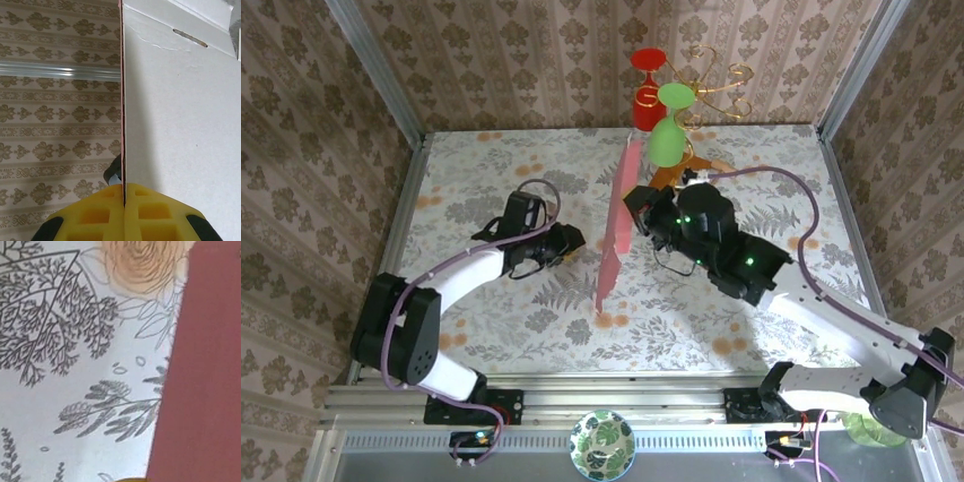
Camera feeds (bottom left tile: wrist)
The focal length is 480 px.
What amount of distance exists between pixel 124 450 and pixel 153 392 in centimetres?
2.6

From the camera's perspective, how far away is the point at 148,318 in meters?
0.19

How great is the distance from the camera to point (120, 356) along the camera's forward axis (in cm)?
19.0

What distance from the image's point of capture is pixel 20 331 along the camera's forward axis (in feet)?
0.53

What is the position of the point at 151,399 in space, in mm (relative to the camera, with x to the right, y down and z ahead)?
(13, 16, 205)

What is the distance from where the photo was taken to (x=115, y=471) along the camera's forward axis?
202 mm

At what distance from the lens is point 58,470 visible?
185 mm

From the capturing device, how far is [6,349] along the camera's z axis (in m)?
0.16

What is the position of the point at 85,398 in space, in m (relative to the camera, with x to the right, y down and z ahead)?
(-0.012, 0.013, 0.185)

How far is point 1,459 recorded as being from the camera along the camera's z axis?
170 mm

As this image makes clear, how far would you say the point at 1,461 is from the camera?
170 millimetres

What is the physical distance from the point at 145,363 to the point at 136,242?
0.161 ft

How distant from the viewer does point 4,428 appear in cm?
16.8

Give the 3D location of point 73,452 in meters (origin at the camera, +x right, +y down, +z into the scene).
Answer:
(-0.017, 0.034, 0.187)
